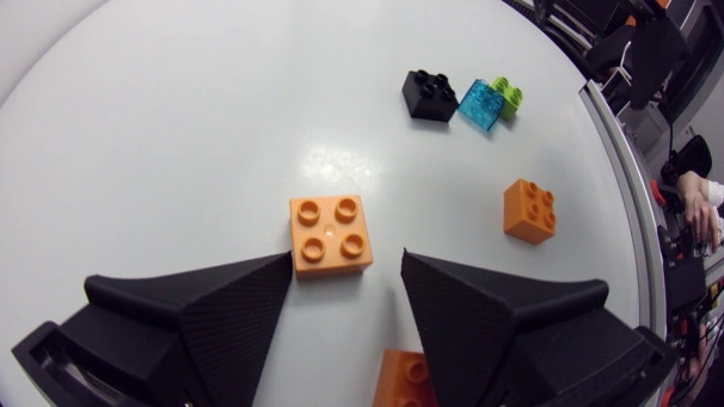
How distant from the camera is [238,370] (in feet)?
0.232

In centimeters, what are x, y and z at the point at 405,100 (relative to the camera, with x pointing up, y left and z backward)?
(7.5, -3.3, -18.7)

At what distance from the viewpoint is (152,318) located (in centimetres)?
4.4

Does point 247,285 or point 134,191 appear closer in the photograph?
point 247,285

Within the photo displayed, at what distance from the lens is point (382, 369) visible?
0.102m

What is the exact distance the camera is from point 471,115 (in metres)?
0.193

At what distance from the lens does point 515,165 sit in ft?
0.607

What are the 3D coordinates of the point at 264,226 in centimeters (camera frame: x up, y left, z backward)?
(-1.1, 4.6, -12.4)

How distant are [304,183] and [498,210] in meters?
0.122

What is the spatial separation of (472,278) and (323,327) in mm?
68

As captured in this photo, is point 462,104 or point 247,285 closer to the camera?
point 247,285

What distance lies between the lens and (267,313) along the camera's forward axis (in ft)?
0.317

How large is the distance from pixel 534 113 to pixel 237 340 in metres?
0.306

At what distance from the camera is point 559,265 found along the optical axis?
0.500ft

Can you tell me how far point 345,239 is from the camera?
10.8cm

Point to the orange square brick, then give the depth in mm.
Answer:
(331, 235), 109 mm

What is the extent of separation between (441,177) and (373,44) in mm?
146

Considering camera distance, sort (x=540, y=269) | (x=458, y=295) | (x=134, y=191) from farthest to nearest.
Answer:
(x=540, y=269) → (x=134, y=191) → (x=458, y=295)
